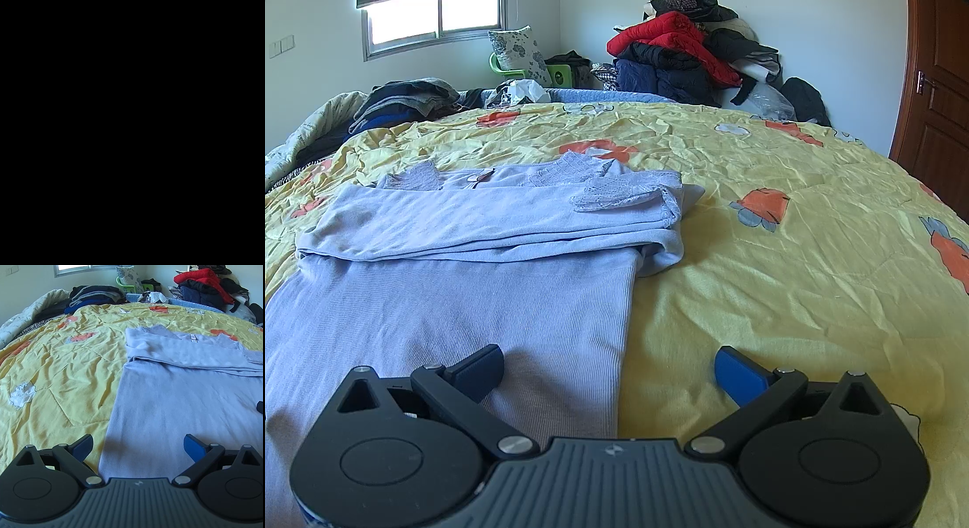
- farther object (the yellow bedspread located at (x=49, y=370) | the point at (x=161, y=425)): yellow bedspread located at (x=49, y=370)
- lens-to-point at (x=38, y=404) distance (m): 0.209
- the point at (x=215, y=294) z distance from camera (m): 1.113
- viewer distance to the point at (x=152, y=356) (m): 0.241
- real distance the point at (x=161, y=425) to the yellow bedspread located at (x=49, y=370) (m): 0.242
